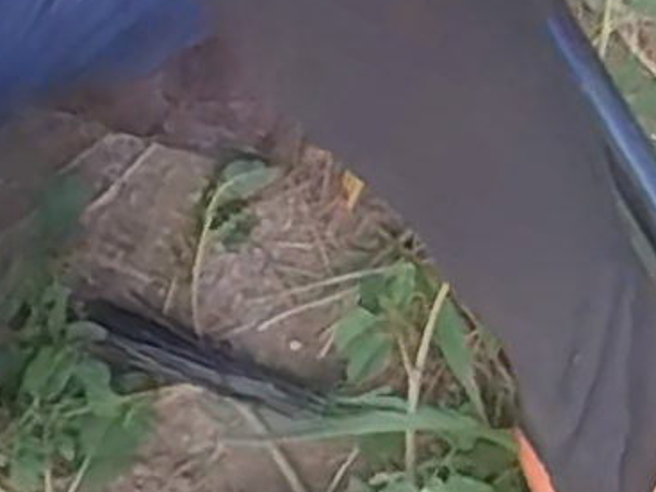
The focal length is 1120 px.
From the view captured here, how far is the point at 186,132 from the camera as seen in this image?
0.607 meters

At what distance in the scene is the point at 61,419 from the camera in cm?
58.8

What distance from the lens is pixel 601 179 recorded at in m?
0.345

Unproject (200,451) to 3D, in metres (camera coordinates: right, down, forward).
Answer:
(-0.069, 0.112, 0.617)

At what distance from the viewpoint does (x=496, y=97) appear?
31.9 cm

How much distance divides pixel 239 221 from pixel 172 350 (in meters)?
0.081

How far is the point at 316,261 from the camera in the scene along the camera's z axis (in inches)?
24.81

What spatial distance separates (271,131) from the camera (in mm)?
621

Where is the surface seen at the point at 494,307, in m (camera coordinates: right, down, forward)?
(0.055, 0.020, 0.369)

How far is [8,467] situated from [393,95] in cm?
39.4

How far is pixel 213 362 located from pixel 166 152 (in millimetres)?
127

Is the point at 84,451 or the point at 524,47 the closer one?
the point at 524,47

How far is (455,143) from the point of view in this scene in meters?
0.324

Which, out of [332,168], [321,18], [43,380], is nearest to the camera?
[321,18]

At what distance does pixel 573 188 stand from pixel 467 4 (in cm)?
7.3

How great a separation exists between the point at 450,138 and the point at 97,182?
0.360m

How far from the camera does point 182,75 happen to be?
0.591 metres

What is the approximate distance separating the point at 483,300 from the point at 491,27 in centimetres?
10.0

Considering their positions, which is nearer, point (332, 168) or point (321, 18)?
point (321, 18)

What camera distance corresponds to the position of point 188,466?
620 mm

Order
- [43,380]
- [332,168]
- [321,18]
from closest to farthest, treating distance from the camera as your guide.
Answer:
[321,18], [43,380], [332,168]

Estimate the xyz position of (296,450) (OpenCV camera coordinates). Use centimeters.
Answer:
(-1.7, 11.1, 61.2)

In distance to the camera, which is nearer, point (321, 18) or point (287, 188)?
point (321, 18)
